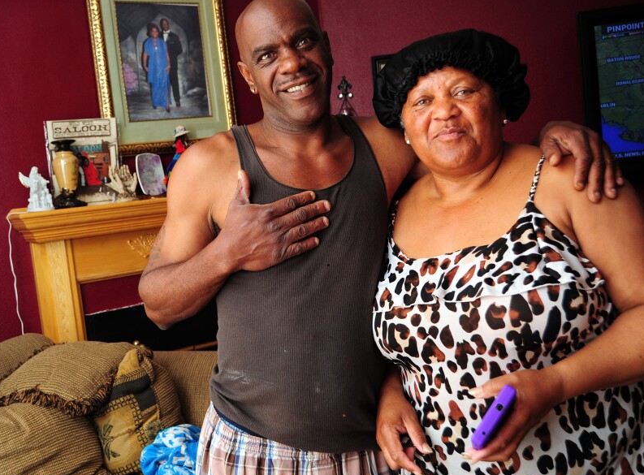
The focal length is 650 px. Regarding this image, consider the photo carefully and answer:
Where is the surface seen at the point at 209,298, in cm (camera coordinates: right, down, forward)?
(-25, 14, 145)

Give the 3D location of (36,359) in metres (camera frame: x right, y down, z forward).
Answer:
(-1.13, 0.48, 2.59)

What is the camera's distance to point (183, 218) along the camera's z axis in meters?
1.47

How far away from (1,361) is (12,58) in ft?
5.91

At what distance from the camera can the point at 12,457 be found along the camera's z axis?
2111 millimetres

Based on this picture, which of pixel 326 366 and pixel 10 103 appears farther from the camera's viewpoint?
pixel 10 103

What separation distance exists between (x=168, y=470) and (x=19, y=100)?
2347 millimetres

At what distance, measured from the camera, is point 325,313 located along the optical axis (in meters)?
1.41

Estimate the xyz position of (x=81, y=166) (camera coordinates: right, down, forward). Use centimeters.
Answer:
(-137, -41, 371)

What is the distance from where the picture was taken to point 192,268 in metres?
1.42

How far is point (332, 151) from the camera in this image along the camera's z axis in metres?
1.54

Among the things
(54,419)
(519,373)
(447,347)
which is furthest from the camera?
(54,419)

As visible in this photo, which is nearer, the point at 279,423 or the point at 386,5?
the point at 279,423

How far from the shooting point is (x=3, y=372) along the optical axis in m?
2.63

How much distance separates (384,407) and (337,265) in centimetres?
33

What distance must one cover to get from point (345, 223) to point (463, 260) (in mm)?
287

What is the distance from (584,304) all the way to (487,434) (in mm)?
329

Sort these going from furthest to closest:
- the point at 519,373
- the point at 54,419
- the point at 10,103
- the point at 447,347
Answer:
the point at 10,103
the point at 54,419
the point at 447,347
the point at 519,373

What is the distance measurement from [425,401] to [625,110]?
2.86m

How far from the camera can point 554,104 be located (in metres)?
3.87

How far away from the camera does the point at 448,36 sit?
4.36ft

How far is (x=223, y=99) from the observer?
4290mm
